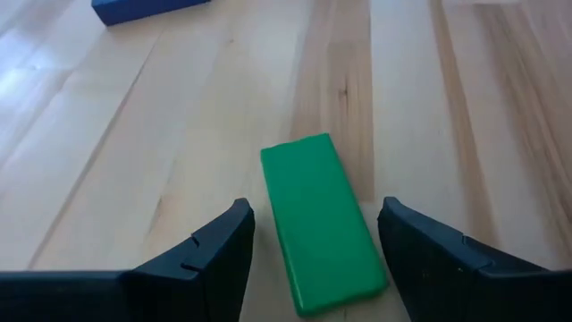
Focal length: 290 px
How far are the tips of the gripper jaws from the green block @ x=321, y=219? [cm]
1.3 cm
